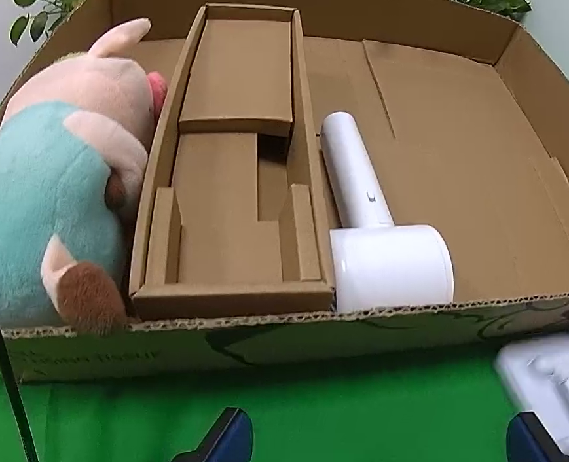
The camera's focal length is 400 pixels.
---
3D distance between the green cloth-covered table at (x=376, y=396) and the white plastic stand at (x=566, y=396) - 0.112 metres
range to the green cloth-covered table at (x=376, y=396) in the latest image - 0.183 metres
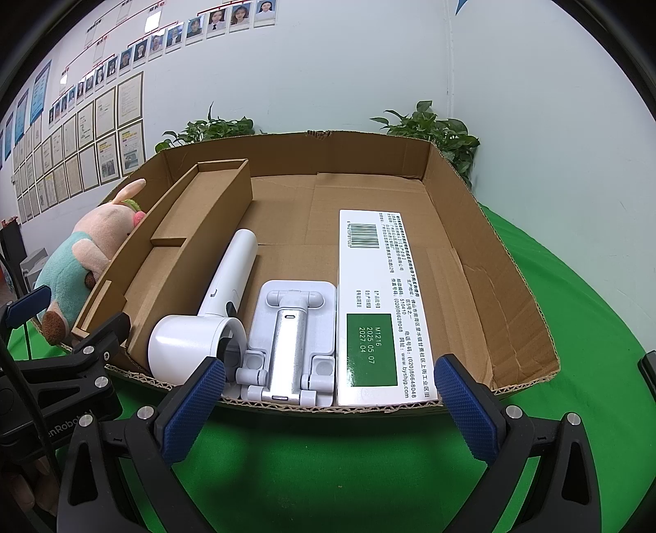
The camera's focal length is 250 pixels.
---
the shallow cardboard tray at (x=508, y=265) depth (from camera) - 0.167 metres
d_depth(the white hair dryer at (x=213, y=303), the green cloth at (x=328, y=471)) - 0.045 metres
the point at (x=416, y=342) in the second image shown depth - 0.173 metres
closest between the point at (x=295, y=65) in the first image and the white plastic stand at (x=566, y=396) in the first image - The white plastic stand at (x=566, y=396) in the first image
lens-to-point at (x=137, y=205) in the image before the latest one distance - 0.178 metres
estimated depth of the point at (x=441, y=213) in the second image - 0.294 metres
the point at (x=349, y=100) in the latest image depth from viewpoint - 0.901 metres
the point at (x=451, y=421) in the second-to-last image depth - 0.171 metres
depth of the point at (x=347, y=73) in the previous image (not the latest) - 0.354 metres
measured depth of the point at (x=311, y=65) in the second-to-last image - 0.354 metres
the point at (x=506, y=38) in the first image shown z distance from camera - 0.380 metres
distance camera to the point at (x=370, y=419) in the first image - 0.173 metres
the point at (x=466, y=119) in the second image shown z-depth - 0.712 metres
